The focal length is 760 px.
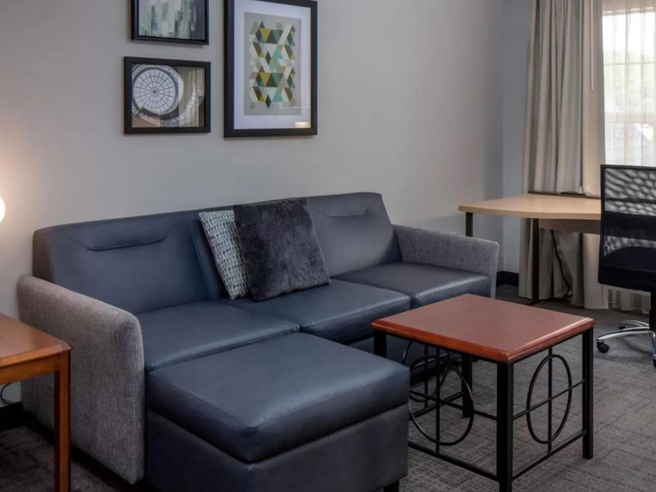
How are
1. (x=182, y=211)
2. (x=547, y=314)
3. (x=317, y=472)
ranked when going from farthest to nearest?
(x=182, y=211)
(x=547, y=314)
(x=317, y=472)

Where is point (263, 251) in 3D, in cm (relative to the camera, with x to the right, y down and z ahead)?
(-29, 2, 347)

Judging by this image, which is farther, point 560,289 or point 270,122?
point 560,289

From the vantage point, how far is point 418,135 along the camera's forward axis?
4874mm

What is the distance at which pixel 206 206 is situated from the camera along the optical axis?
3827 mm

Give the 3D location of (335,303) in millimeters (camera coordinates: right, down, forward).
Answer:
(38, 251, 3342)

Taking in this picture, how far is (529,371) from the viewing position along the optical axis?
380cm

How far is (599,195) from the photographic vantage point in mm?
4887

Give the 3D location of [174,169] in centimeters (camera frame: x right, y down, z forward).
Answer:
(-72, -37, 369)

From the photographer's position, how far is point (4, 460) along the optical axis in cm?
301

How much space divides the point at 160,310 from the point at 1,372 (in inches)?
34.5

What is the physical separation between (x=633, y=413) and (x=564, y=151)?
7.29 ft

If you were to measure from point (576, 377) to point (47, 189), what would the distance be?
102 inches

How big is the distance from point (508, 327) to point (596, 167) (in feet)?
8.55

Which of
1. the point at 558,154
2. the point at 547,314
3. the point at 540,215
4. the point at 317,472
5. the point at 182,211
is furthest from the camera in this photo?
the point at 558,154

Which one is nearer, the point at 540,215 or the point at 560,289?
the point at 540,215

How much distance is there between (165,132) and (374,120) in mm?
1443

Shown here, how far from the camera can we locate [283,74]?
4.06m

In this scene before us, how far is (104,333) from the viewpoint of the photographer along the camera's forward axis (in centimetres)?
266

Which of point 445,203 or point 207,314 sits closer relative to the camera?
point 207,314

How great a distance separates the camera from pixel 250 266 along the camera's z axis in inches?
136

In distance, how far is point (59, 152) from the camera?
130 inches

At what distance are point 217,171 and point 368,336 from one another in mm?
1165
